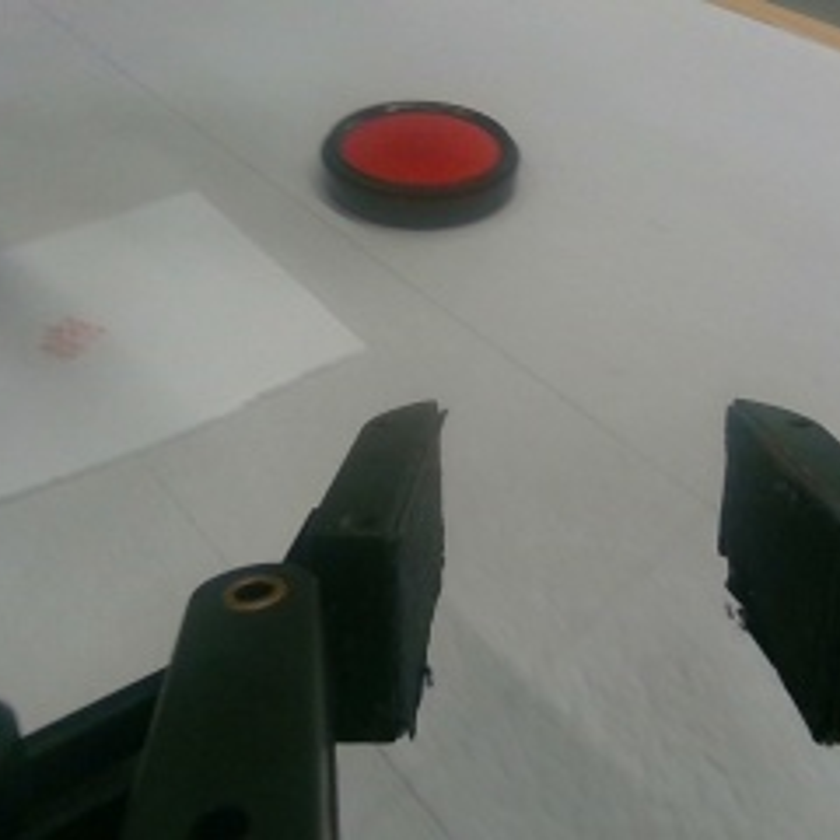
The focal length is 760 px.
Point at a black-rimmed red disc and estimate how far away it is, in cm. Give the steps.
Pixel: (418, 155)
Endpoints: (323, 164), (516, 164)
Apparent size = 516 - 323 = 193 px
True size ≈ 6.5 cm
Distance from the camera = focal length * true size / apparent size = 760 * 6.5 / 193 = 25.6 cm
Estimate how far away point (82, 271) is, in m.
0.225
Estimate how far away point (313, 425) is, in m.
0.190
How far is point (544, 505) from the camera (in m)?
0.178
